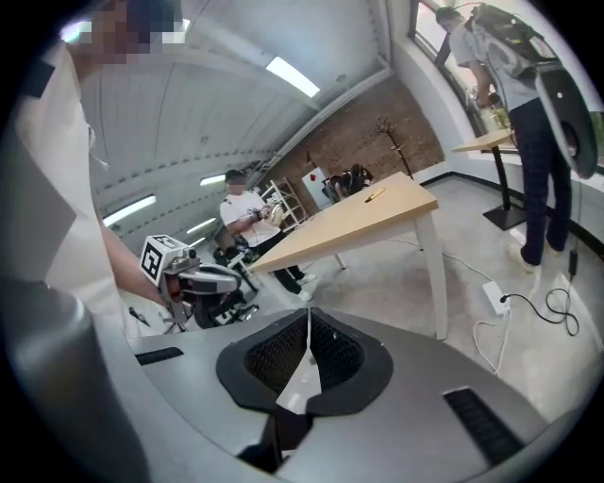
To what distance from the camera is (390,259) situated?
124.1cm

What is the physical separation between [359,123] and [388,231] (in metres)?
3.384

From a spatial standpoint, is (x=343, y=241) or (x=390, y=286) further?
(x=390, y=286)

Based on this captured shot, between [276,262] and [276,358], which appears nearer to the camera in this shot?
[276,358]

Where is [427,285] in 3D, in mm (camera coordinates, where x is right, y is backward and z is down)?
(846, -786, 310)

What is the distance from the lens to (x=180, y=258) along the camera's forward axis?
0.199 meters

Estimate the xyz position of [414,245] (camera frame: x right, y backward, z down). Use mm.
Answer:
(1052, -1183, 49)

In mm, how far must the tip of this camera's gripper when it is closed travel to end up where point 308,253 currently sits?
430

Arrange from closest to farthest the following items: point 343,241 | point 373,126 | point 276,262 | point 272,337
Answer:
point 272,337 < point 343,241 < point 276,262 < point 373,126

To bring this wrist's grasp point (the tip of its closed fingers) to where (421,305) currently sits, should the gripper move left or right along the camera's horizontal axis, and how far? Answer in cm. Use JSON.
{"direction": "right", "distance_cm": 72.1}

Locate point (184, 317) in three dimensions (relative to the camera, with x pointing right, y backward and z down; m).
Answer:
(-0.224, -0.199, 0.143)

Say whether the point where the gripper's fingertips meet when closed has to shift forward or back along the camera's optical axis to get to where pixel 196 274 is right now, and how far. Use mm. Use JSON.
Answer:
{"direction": "forward", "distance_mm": 93}

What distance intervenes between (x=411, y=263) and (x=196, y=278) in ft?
4.476

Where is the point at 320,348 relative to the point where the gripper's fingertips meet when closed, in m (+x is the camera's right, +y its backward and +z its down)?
(0.017, 0.021, 0.022)

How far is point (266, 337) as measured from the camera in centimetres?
7.1

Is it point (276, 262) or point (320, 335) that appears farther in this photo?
point (276, 262)

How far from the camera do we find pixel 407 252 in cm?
118.2

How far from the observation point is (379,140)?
2.451 meters

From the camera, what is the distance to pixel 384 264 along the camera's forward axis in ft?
4.045

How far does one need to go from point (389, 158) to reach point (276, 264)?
3.267 m

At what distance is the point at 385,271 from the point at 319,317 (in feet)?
4.224

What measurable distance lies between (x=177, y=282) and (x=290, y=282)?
4.412ft

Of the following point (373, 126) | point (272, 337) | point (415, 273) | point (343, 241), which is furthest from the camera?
point (373, 126)

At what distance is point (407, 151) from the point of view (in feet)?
7.584

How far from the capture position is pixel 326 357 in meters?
0.079

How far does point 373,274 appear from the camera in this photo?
1.206 meters

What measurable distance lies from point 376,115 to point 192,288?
3.756m
